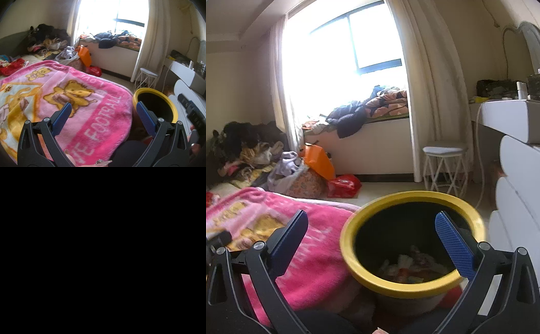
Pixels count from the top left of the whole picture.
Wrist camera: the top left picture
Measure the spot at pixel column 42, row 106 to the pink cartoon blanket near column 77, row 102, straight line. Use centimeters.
~13.5 centimeters
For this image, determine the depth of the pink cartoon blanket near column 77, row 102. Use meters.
Estimated at 0.281 meters.
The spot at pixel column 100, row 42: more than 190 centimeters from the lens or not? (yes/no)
no
